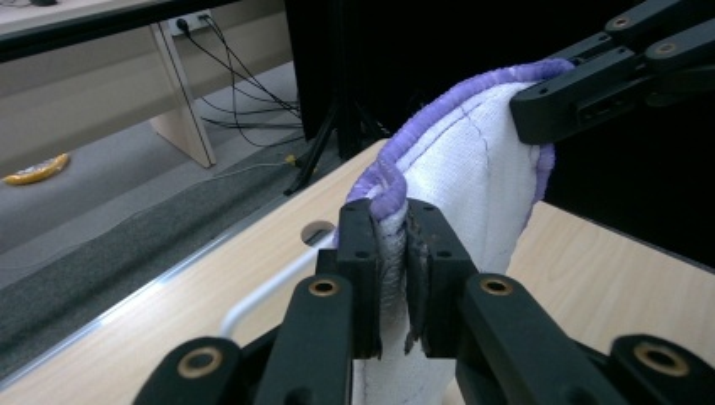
Input: How much distance separates the camera from point (154, 348)? [feet]
Output: 1.3
Input: The cloth at (464, 178) from point (19, 321), distance? [feet]
Output: 5.0
Input: Would you say point (19, 321) lies more than 1.8 feet from where the camera is? Reply YES or NO.
Output: YES.
